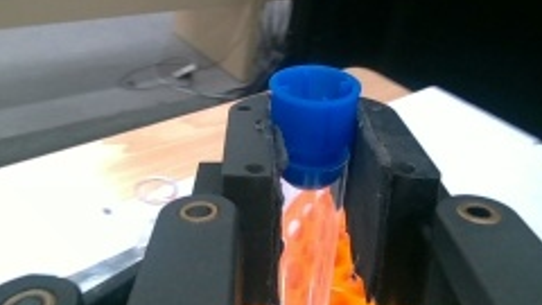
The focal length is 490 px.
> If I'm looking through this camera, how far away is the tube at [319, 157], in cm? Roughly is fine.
~10 cm
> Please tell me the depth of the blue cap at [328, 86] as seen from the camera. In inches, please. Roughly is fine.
~4 in
